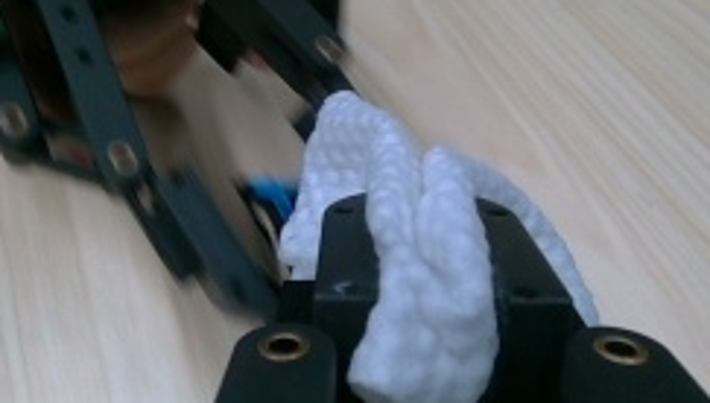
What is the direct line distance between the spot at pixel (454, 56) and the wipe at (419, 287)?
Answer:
19.6 centimeters
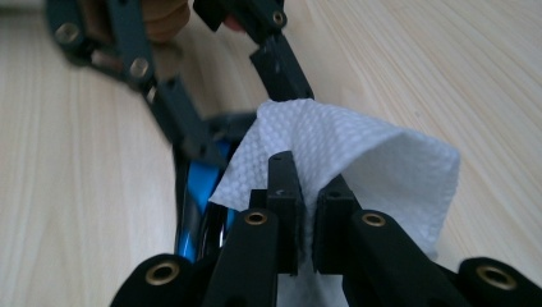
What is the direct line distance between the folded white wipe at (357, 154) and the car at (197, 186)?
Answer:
6.5 centimeters
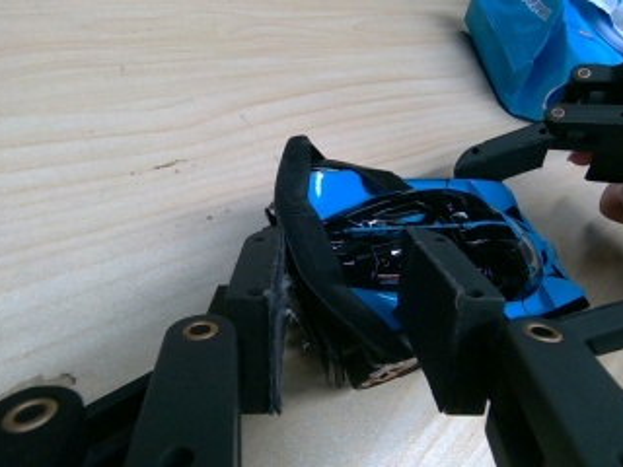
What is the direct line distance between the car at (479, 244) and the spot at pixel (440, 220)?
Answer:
1.5 centimeters
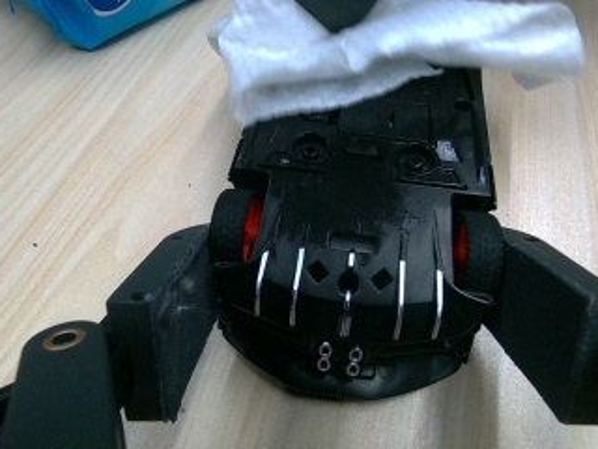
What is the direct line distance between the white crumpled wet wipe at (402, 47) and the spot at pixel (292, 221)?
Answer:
5.4 centimeters
